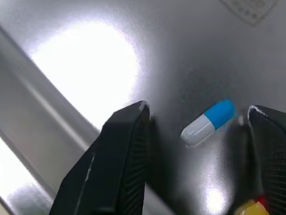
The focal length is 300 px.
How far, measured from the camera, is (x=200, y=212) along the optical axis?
0.331 feet

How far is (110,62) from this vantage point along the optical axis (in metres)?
0.117

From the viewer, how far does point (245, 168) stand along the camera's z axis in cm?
10.4

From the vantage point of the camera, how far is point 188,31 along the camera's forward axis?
0.389ft

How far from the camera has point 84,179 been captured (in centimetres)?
6.9

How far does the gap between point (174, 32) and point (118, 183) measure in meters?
0.072

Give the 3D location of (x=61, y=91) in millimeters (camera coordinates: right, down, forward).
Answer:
(-30, -6, 114)

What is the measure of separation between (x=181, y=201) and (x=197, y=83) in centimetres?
4.3

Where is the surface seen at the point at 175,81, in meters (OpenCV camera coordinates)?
(0.012, -0.010, 0.113)

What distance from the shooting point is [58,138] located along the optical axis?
10.7cm

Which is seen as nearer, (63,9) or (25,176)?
(25,176)

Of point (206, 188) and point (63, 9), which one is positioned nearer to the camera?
point (206, 188)

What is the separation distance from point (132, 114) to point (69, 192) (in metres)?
0.039

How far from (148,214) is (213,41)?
0.230 feet

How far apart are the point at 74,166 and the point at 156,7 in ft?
0.252

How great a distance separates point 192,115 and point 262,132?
1.04 inches

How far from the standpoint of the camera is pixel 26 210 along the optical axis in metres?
0.094

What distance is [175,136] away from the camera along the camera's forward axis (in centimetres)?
10.8

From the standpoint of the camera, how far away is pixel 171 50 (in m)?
0.117

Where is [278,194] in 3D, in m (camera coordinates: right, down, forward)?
(0.038, 0.025, 0.080)
